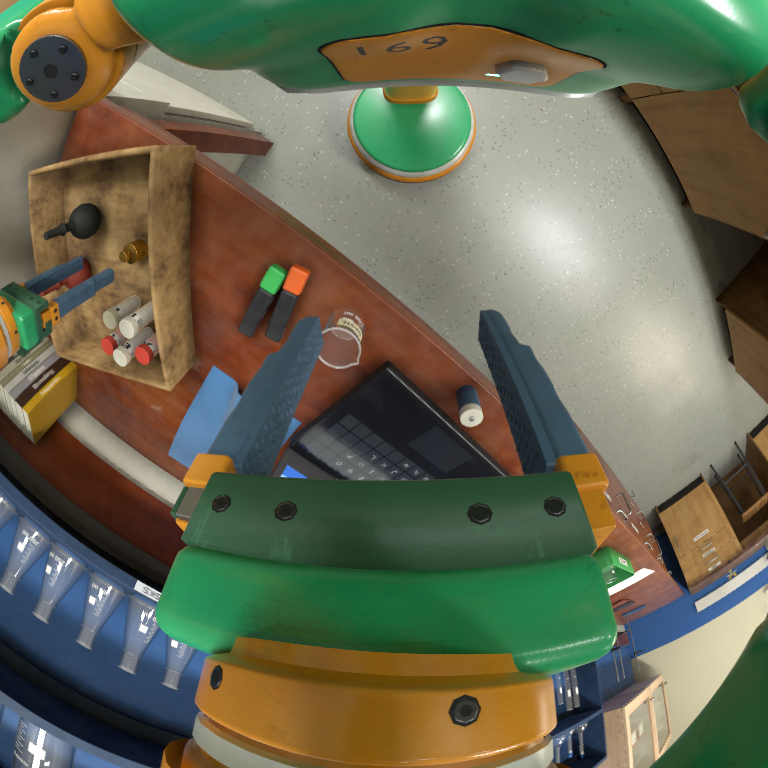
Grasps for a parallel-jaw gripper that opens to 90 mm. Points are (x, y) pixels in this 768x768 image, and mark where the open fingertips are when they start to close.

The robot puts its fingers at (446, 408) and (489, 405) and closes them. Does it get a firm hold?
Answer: Yes

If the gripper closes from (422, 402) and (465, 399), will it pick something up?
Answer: No

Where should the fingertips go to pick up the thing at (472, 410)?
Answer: [[450, 409], [486, 401]]

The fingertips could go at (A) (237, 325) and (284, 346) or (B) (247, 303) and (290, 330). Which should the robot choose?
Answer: B

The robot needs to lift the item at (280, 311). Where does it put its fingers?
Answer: [[251, 288], [300, 315]]

